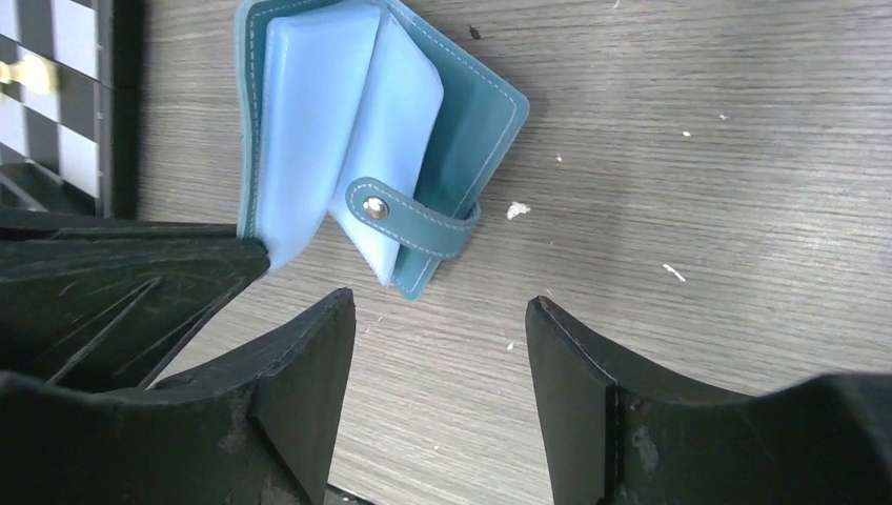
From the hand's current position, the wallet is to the left.
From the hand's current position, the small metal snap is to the left.
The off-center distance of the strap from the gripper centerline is 0.2 cm left.
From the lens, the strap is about 16.4 cm away.
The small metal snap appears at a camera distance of 16.0 cm.
